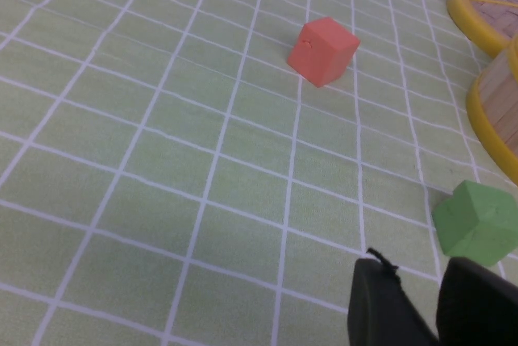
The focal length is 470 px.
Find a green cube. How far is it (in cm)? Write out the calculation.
Location: (479, 223)
Endpoints: (442, 251), (512, 197)
Size in the image = √((512 − 442)² + (251 − 197)²) = 88 px
Physical size ≈ 5.6 cm
Depth = focal length × physical size ÷ size in the image = 470 × 5.6 ÷ 88 = 29.9 cm
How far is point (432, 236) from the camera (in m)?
0.311
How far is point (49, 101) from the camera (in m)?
0.283
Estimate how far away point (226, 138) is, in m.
0.311
